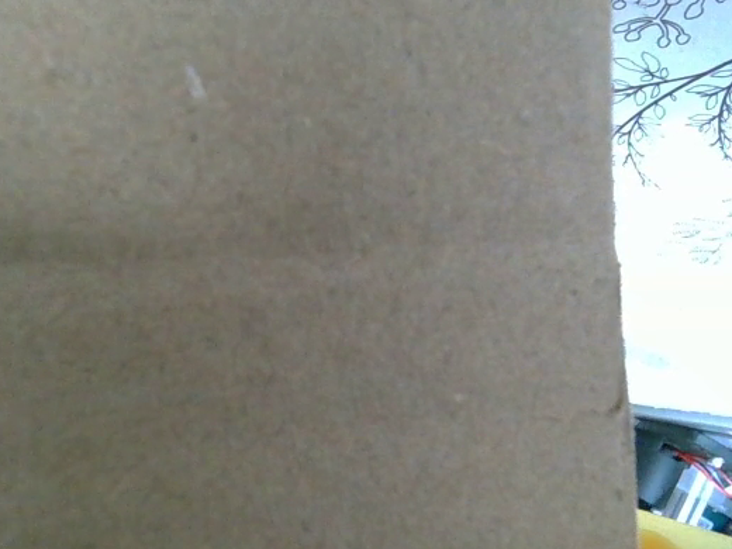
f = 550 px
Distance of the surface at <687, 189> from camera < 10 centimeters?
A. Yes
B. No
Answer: B
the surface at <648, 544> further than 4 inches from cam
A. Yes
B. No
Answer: B
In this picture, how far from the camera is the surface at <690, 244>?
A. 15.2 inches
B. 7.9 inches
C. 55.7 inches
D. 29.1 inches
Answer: B
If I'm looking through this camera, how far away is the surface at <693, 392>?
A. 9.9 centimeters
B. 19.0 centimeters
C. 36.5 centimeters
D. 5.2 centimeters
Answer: C
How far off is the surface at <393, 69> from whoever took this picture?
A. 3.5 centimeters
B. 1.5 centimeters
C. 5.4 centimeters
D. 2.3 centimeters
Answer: C
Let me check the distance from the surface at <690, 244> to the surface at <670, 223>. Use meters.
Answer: 0.014 meters
